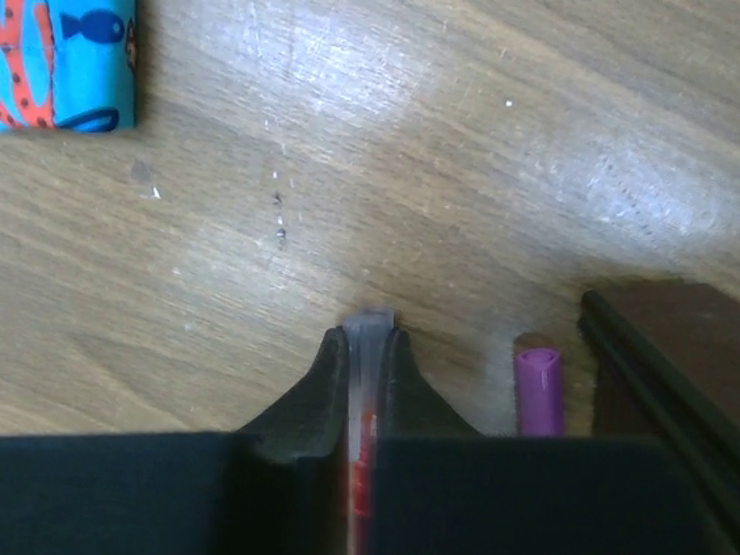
Prompt: How much greater is the camera distance to the spot at (x=176, y=218) than to the spot at (x=638, y=490) in inches? Number only.
Response: 4.6

Prompt: How much greater is the camera distance to the spot at (x=129, y=160) than to the spot at (x=26, y=512) in inches? Number only.
Response: 4.5

Prompt: Quick one: depth of the spot at (x=22, y=82) in inches? Number only.
Response: 4.9

Prompt: Depth to the spot at (x=378, y=242), please. (in inches) Number only.
Response: 5.7

Prompt: Say the depth of the spot at (x=347, y=299). (in inches) Number only.
Response: 5.9

